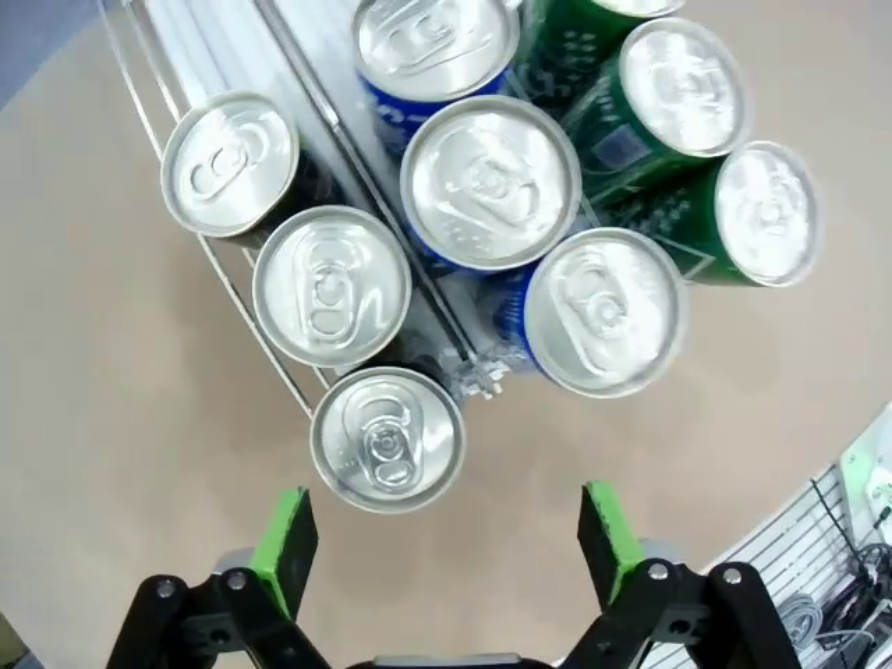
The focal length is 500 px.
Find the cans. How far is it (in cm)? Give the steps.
Pixel: (488, 183)
Edge pixels: (428, 122), (552, 247)
Apparent size = √((552 − 428)² + (247 − 122)²) = 176 px
Real size ≈ 5.2 cm
Distance from the camera = focal length × real size ÷ apparent size = 500 × 5.2 ÷ 176 = 14.8 cm
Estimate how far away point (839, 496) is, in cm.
47.6
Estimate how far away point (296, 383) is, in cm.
28.7
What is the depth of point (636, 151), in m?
0.15
